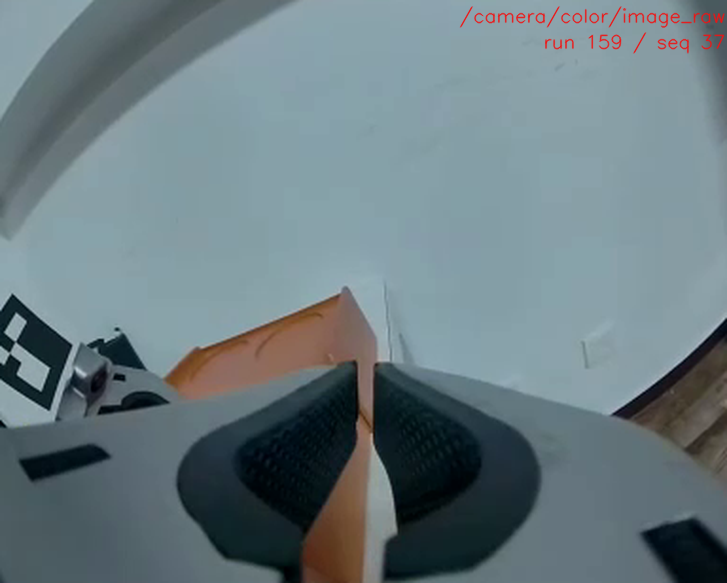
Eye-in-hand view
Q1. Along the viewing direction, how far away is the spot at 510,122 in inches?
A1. about 15.2 inches

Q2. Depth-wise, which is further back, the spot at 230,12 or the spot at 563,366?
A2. the spot at 563,366

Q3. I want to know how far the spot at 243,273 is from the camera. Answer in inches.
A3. about 19.4 inches

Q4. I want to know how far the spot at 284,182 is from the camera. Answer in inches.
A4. about 16.9 inches

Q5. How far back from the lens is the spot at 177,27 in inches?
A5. about 12.3 inches

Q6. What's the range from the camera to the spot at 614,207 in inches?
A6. about 17.4 inches

